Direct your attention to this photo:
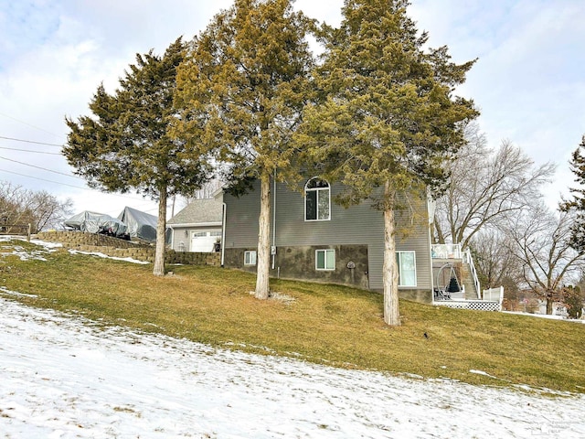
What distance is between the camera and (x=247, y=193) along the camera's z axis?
65.0 ft

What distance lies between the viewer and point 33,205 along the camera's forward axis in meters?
39.8

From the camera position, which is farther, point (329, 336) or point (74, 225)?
point (74, 225)

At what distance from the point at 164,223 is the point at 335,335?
9.55 metres

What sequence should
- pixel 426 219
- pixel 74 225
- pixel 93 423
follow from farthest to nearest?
1. pixel 74 225
2. pixel 426 219
3. pixel 93 423

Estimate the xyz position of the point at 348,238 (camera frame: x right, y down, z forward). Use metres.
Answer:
(2.71, 0.90, 18.19)

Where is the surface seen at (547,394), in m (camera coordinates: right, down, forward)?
(4.96, 3.39, 7.32)

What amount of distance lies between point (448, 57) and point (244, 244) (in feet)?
41.5

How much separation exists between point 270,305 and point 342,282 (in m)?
5.15

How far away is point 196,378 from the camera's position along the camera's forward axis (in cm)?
500

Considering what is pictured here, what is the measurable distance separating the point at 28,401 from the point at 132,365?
2.15m

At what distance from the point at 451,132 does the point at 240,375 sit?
11.3 metres

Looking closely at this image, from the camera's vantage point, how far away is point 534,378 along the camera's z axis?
29.4 feet

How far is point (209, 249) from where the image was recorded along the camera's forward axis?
25594mm

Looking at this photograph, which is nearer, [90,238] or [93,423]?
[93,423]

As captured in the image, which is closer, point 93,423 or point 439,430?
point 93,423

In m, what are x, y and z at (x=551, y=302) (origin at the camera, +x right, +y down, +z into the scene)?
(17.21, 5.49, 25.06)

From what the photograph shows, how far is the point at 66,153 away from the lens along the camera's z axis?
16.3 meters

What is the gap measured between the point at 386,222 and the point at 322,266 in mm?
5200

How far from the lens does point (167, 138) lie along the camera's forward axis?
51.6ft

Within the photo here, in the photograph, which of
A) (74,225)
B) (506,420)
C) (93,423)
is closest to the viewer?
(93,423)

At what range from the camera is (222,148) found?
552 inches

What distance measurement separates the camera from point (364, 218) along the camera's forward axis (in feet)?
59.6
